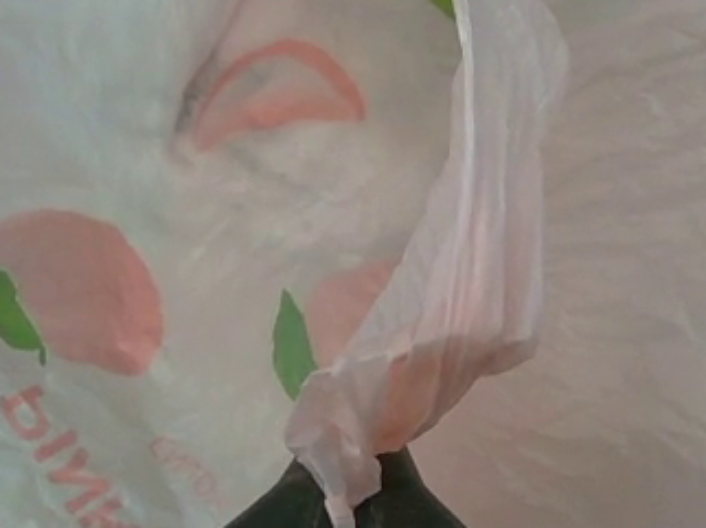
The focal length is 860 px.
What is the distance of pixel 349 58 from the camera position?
0.311m

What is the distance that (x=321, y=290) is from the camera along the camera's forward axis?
291 mm

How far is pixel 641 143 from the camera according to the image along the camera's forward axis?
0.824 feet

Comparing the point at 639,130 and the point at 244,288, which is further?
the point at 244,288

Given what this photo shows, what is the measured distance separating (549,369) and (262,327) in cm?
10.3

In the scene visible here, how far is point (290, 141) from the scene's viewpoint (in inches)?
12.38

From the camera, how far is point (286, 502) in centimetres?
10.1

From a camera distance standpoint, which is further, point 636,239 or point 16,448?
point 16,448

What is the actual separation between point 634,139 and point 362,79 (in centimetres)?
10.0

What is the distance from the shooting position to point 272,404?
0.948ft

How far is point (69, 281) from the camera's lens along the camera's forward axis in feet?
1.116

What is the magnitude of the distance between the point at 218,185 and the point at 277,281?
1.91 inches

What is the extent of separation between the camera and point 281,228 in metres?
0.306

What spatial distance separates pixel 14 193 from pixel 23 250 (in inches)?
0.99

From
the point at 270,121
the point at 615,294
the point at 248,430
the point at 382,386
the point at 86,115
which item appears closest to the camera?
the point at 382,386

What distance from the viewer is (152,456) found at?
0.993 ft

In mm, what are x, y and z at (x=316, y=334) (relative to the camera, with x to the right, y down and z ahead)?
(-12, 24, 287)

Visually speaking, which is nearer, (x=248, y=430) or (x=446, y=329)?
(x=446, y=329)

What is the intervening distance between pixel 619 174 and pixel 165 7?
197 mm

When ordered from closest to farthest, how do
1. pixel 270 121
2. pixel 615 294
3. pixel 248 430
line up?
pixel 615 294
pixel 248 430
pixel 270 121

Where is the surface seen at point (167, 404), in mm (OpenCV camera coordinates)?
(-66, 50, 307)

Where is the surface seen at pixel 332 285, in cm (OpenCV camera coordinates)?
(-0.7, 0.8, 28.9)
